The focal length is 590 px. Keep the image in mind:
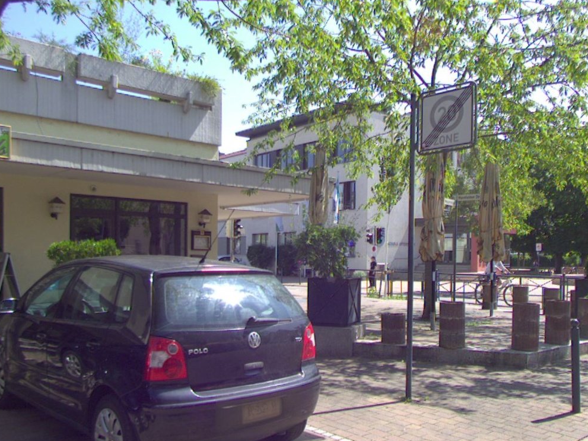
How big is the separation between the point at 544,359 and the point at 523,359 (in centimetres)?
45

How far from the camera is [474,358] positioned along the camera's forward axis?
7.94 metres

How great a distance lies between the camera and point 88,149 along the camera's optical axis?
10.6 metres

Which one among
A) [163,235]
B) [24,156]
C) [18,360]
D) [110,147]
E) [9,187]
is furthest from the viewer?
[163,235]

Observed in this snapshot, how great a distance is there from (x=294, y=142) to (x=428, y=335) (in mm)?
4704

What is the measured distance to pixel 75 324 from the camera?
168 inches

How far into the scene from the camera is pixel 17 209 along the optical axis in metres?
11.7

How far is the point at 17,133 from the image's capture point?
9740 mm

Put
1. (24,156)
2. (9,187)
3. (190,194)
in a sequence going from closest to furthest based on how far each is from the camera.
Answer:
(24,156) → (9,187) → (190,194)

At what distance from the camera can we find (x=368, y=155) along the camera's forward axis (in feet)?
47.1

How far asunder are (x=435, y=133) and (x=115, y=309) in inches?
153

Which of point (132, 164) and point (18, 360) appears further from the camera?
point (132, 164)

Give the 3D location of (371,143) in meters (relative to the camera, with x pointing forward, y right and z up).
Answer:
(14.49, 1.86, 1.78)

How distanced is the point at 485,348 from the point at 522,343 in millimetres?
491

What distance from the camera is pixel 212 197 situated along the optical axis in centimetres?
1483

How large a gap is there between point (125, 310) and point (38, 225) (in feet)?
29.5

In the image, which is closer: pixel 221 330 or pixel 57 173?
pixel 221 330

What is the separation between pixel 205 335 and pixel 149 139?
420 inches

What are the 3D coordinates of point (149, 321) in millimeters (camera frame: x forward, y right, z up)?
(3674, -916, -619)

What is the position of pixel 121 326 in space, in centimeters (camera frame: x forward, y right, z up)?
(385, -115, -68)

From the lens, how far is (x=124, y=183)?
42.6 feet

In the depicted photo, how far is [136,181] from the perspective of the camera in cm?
1267

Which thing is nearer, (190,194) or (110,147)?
(110,147)
